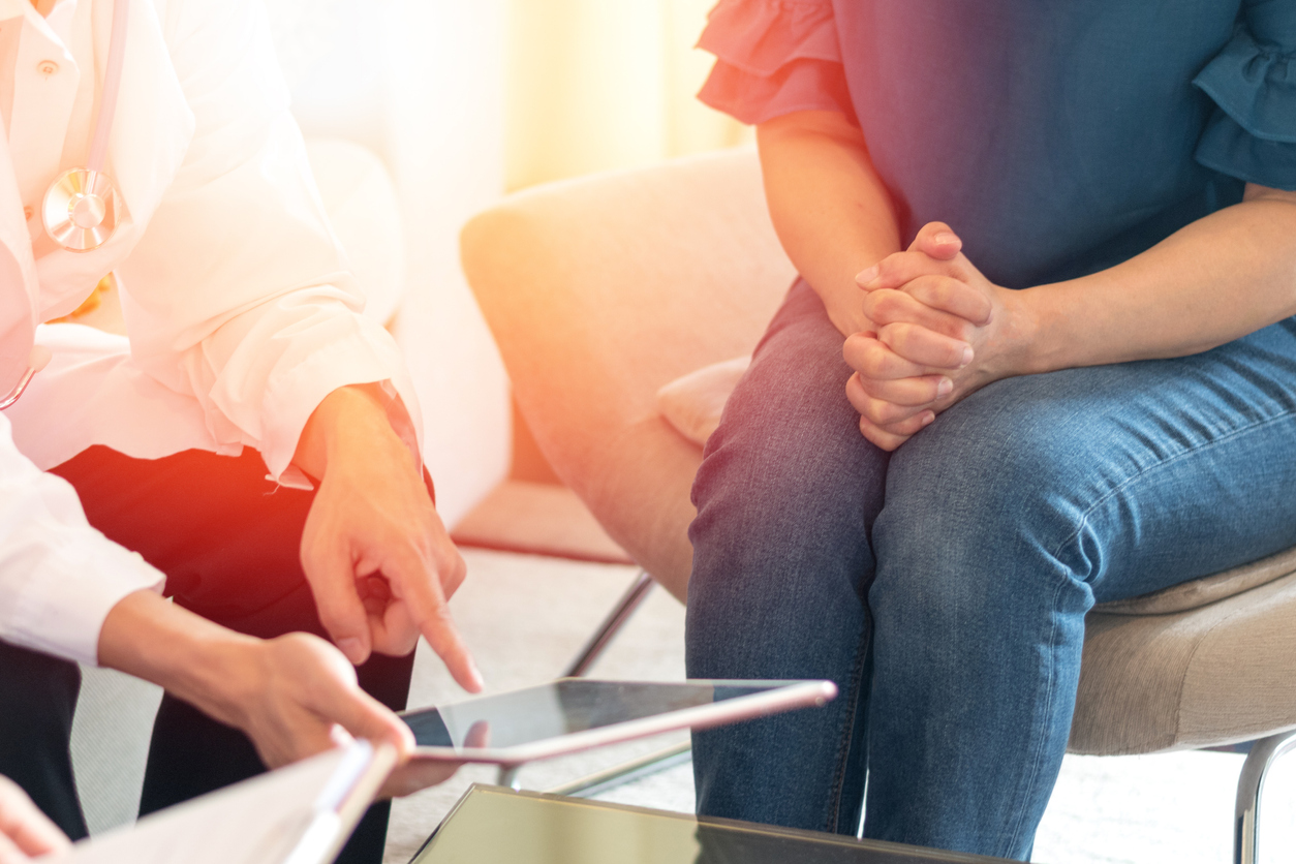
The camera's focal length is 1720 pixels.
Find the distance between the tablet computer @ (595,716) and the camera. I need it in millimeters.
894 mm from the camera.

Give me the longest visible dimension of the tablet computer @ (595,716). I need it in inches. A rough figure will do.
Best guess, 9 in.

